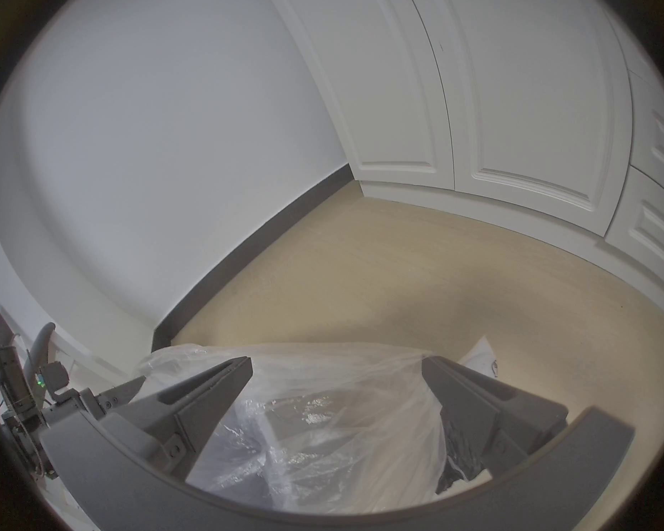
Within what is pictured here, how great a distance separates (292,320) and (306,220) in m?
0.50

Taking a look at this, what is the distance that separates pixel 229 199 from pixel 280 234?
0.879 ft

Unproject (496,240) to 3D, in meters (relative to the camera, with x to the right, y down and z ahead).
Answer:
(0.418, -0.064, 0.372)

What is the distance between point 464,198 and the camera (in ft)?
1.40

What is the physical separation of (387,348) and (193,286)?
747 millimetres

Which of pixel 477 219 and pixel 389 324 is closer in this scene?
pixel 389 324

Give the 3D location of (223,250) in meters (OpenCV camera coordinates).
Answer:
(-0.437, -0.061, 0.685)

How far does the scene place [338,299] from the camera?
1.502ft

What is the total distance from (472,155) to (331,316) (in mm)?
507

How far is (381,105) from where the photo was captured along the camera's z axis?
394mm

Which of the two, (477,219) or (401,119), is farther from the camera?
(477,219)

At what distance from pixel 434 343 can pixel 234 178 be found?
79.1 centimetres

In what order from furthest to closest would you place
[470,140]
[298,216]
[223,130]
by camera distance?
[298,216] > [223,130] > [470,140]

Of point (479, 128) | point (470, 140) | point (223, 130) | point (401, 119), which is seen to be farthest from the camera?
point (223, 130)

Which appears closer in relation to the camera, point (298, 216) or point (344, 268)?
point (344, 268)

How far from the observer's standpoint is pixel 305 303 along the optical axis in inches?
19.36

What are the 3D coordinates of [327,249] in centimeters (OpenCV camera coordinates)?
(-1.3, -5.2, 61.3)

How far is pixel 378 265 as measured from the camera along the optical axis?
0.48 m

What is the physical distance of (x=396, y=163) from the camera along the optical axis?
515mm

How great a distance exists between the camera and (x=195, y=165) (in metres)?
0.51

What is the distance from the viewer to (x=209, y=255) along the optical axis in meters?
0.65

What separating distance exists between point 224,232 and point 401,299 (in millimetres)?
668

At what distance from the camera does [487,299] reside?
0.985ft
